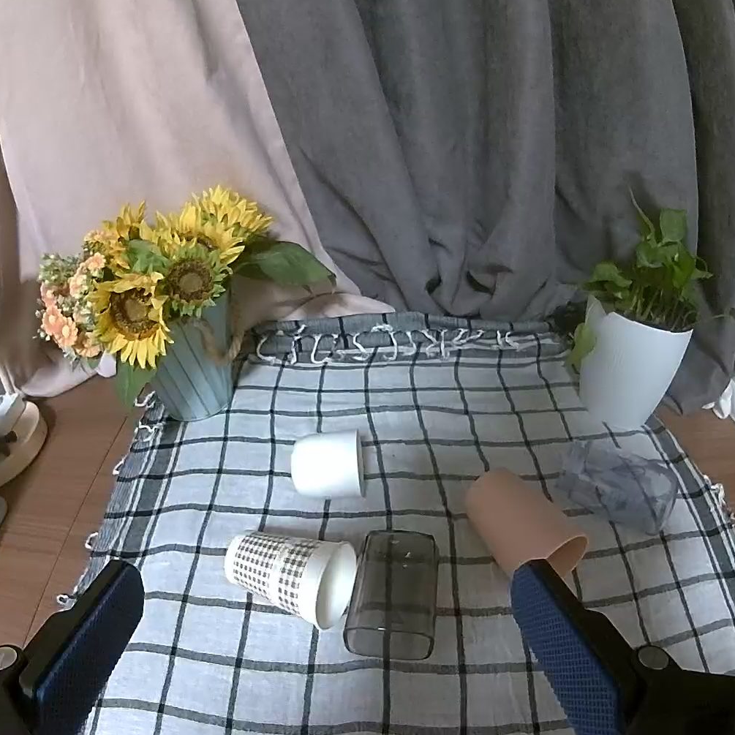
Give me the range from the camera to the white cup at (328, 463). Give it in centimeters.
From where the picture was taken, the white cup at (328, 463) is about 42.0 centimeters away.

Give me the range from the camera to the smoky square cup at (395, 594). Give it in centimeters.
From where the picture was taken, the smoky square cup at (395, 594) is about 37.0 centimeters away.

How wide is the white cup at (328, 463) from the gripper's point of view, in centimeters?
The physical width of the white cup at (328, 463) comes out to 7.0 centimeters.

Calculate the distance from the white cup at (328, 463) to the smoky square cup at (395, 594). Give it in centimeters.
A string stretched from the white cup at (328, 463) to the smoky square cup at (395, 594) would measure 13.5 centimeters.

